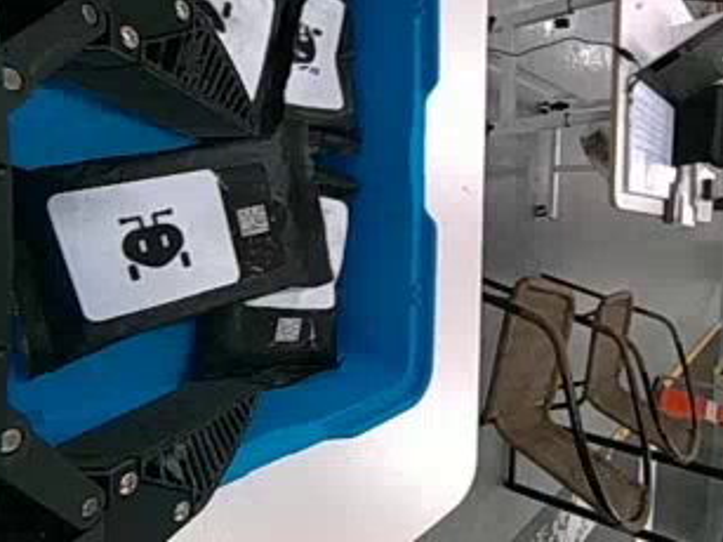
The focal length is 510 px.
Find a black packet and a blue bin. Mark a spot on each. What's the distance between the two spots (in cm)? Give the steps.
Black packet: at (161, 236), depth ≈ 22.9 cm
Blue bin: at (69, 128), depth ≈ 22.2 cm
Offset across the image ≈ 6.0 cm
Depth offset = 22.9 - 22.2 = 0.7 cm
Total distance = √(offset across the image² + depth offset²) = √(6.0² + 0.7²) = 6.0 cm
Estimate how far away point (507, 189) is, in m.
2.086
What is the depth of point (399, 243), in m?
0.327
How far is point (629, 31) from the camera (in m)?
1.054
